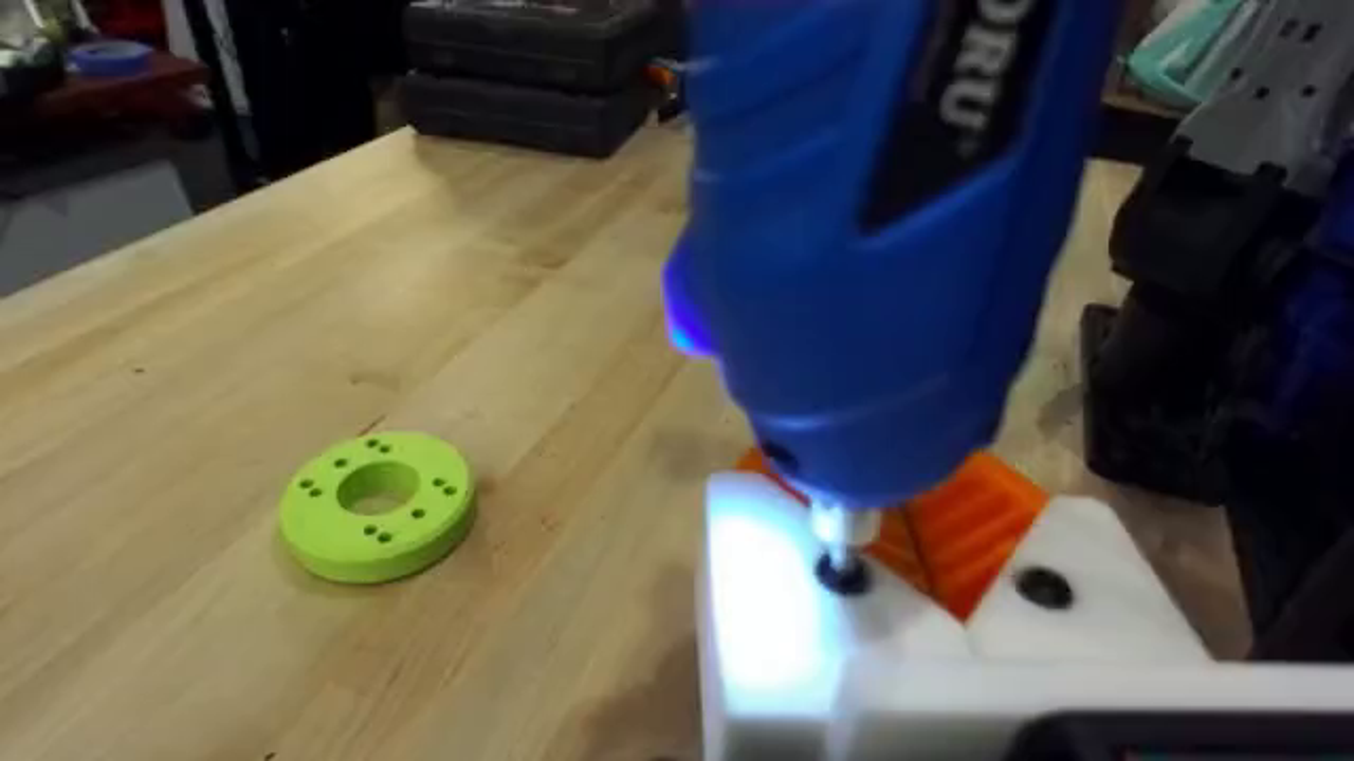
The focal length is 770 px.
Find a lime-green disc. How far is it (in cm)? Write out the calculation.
Location: (377, 499)
Edges: (282, 507), (472, 507)
Apparent size = 472 - 282 = 190 px
Actual size ~ 8.7 cm
Distance from the camera = focal length * actual size / apparent size = 770 * 8.7 / 190 = 35.3 cm
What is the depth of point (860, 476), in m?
0.130
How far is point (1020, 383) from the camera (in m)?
0.504
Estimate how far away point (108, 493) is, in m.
0.387
